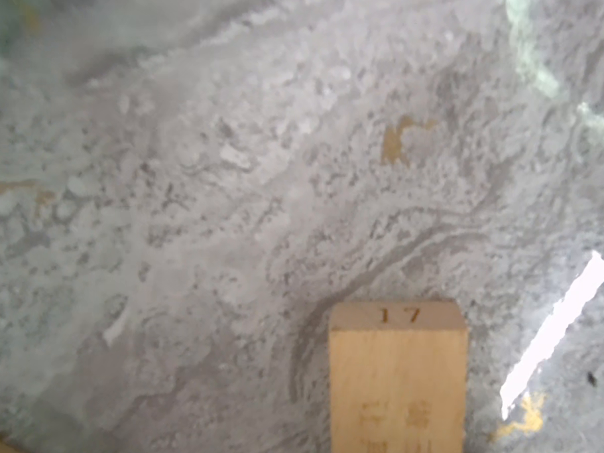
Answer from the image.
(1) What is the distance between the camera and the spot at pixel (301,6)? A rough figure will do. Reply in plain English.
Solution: The depth is 8cm.
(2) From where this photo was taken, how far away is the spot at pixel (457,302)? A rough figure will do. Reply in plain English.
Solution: 9cm.
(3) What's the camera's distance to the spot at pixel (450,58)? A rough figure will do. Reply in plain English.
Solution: I'd say 8cm.
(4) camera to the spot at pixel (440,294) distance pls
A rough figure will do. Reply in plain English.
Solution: It's 9cm away.
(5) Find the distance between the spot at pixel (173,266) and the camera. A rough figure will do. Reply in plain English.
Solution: It's 10cm away.
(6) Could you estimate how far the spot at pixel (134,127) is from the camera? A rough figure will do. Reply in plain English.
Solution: I'd say 9cm.
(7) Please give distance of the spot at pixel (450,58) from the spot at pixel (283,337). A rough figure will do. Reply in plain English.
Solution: Close to 6cm.
